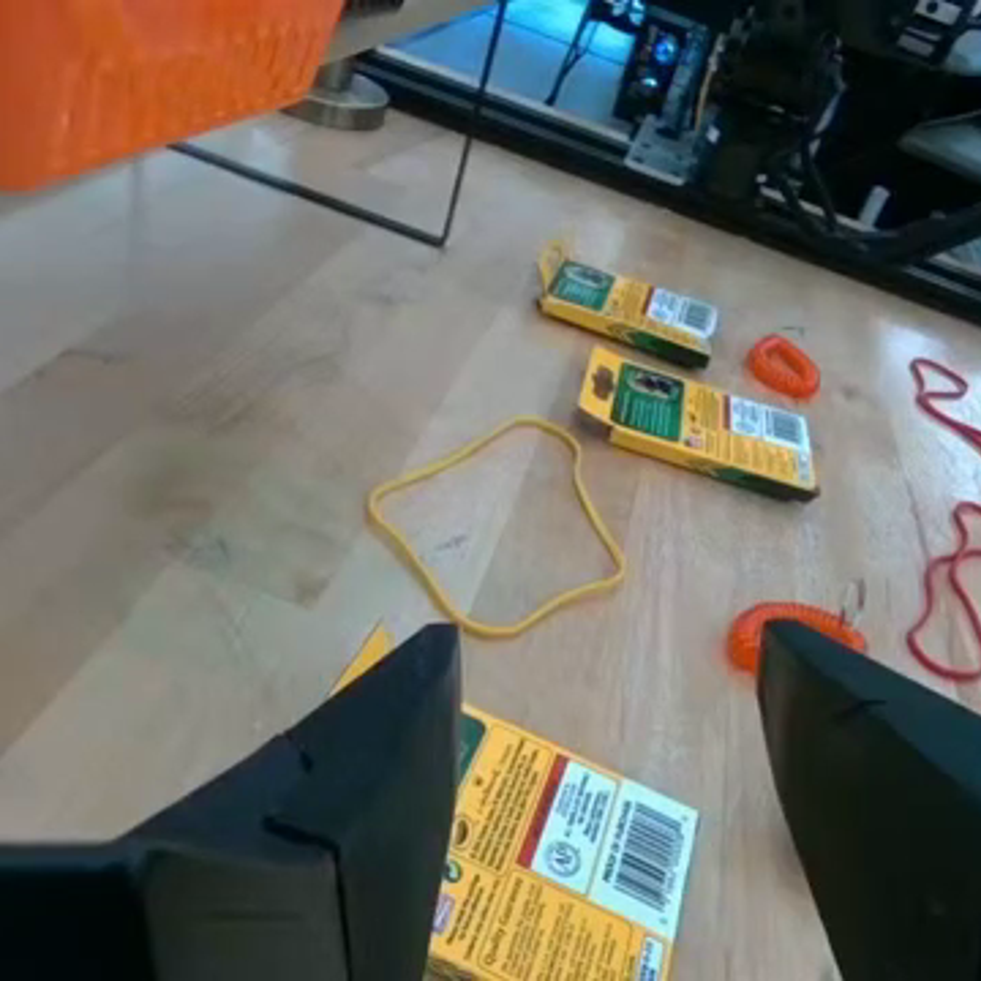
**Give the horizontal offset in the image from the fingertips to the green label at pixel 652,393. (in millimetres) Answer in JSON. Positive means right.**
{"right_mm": 51}

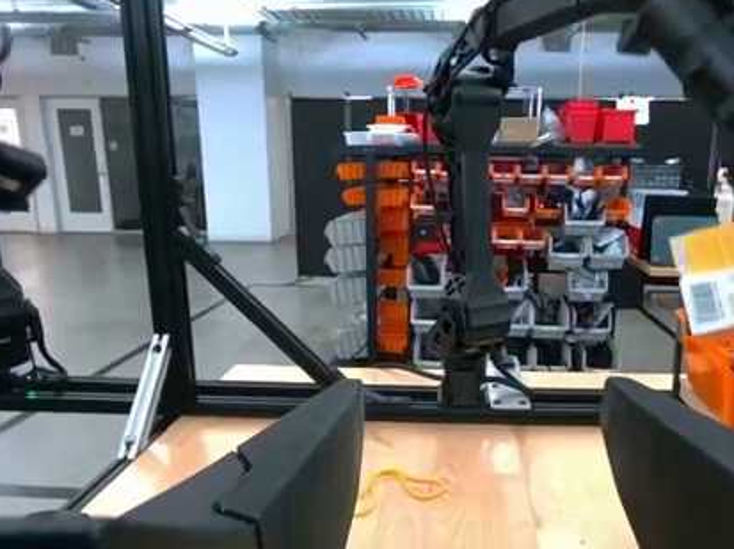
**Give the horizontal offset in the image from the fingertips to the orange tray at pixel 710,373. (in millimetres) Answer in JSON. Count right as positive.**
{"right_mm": 182}

